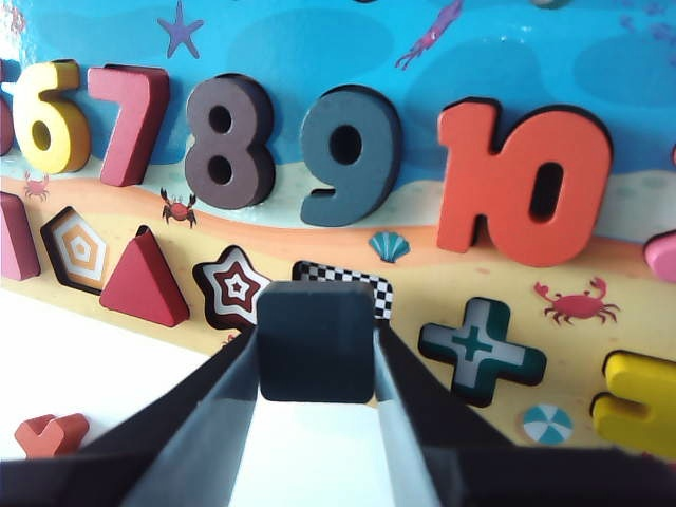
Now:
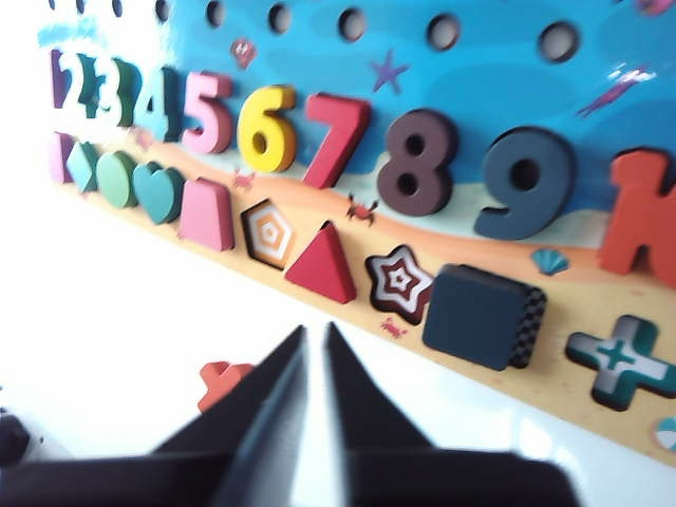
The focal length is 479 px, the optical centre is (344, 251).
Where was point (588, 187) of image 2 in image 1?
[418, 153]
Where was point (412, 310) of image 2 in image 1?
[254, 322]
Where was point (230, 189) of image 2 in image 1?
[23, 199]
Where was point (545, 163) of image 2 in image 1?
[365, 128]
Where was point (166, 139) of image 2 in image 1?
out of view
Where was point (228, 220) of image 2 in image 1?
[27, 239]
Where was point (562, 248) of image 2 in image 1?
[400, 229]
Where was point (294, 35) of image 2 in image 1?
out of view
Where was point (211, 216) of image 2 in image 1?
[1, 234]
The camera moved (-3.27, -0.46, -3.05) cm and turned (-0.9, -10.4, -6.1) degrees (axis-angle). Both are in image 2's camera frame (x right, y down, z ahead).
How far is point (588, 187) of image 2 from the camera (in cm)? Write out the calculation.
Match in image 1: (418, 153)
Lens distortion: small
Corrected for the turn = (418, 153) rotated by (0.9, 10.4, 6.1) degrees = (522, 154)
Shift in x = 522 - 588 = -66 px
Pixels from centre = 522 - 344 = 178 px
Depth = (focal length × move right - pixels from centre × move ahead) / shift = (479 × (-3.27) - 178 × (-3.05)) / (-66) = (-1566.33 - (-542.9)) / (-66) = -1023.43 / (-66) = 15.5 cm
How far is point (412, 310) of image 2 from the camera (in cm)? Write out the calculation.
Match in image 1: (254, 322)
Lens distortion: small
Corrected for the turn = (254, 322) rotated by (0.9, 10.4, 6.1) degrees = (335, 308)
Shift in x = 335 - 412 = -77 px
Pixels from centre = 335 - 344 = -9 px
Depth = (focal length × move right - pixels from centre × move ahead) / shift = (479 × (-3.27) - (-9) × (-3.05)) / (-77) = (-1566.33 - 27.45) / (-77) = -1593.78 / (-77) = 20.7 cm
